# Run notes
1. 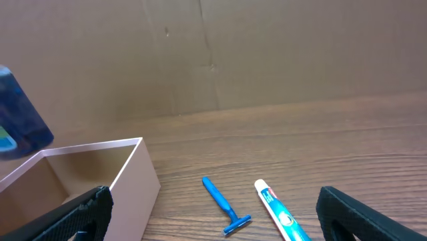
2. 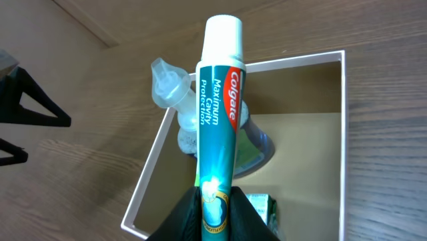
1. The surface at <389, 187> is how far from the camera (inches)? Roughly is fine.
Roughly 8 inches from the viewpoint.
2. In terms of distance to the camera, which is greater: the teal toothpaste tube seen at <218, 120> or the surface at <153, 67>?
It's the surface at <153, 67>.
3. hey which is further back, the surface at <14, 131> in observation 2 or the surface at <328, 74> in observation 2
The surface at <14, 131> in observation 2, it's more distant.
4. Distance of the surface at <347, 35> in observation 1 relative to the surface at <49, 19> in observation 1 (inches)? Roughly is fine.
I'd say 31 inches.
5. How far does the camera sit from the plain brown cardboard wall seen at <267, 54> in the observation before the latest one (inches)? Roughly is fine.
22 inches from the camera.
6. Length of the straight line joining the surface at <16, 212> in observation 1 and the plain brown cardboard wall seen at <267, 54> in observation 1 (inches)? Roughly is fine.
Close to 23 inches.
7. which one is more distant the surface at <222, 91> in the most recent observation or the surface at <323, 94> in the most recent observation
The surface at <323, 94> in the most recent observation, by depth.
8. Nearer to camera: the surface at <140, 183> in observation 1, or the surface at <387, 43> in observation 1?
It's the surface at <140, 183> in observation 1.
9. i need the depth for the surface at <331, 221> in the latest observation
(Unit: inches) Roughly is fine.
Around 8 inches.
